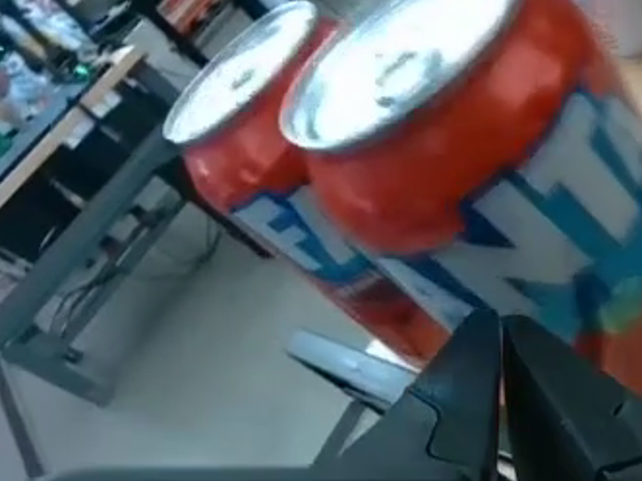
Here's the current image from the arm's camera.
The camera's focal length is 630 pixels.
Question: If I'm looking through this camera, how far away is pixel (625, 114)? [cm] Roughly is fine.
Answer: about 11 cm

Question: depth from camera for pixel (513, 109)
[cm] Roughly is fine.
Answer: about 10 cm

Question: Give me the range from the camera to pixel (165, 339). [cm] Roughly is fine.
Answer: about 275 cm

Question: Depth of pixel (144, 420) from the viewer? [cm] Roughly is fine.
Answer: about 246 cm

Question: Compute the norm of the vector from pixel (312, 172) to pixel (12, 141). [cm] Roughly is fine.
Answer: about 284 cm

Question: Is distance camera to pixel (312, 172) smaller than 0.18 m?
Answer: yes

